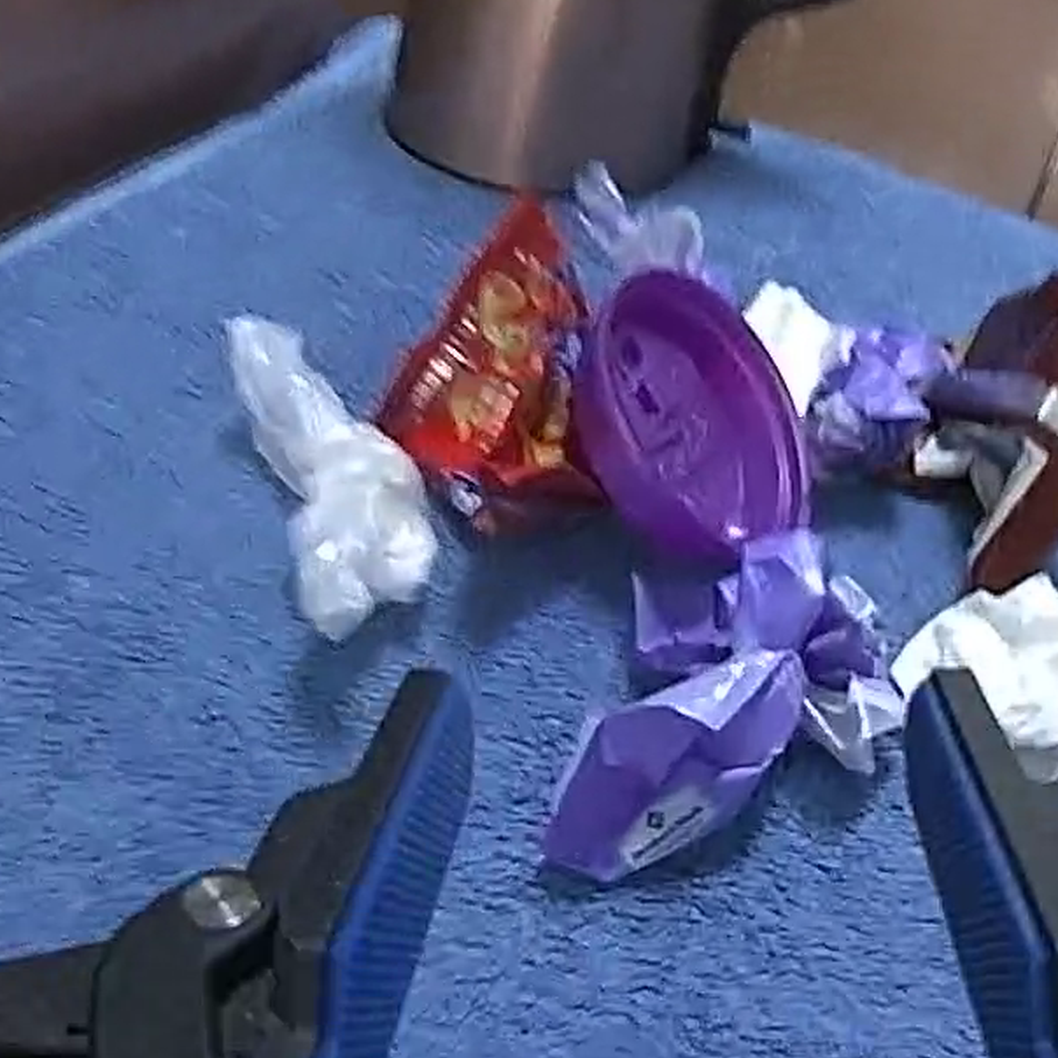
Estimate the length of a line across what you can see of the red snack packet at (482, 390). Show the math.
Physical size ≈ 7.4 cm
Opposite edges: (476, 249), (489, 528)
Size in the image = √((489 − 476)² + (528 − 249)²) = 279 px
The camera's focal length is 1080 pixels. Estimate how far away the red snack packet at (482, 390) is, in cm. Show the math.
Distance from the camera = focal length × physical size / size in the image = 1080 × 7.4 / 279 = 28.6 cm
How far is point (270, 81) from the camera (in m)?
0.562
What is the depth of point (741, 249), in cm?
44.7
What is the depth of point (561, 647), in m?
0.257
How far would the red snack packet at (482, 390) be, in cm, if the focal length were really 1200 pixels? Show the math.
Distance from the camera = focal length × physical size / size in the image = 1200 × 7.4 / 279 = 31.8 cm
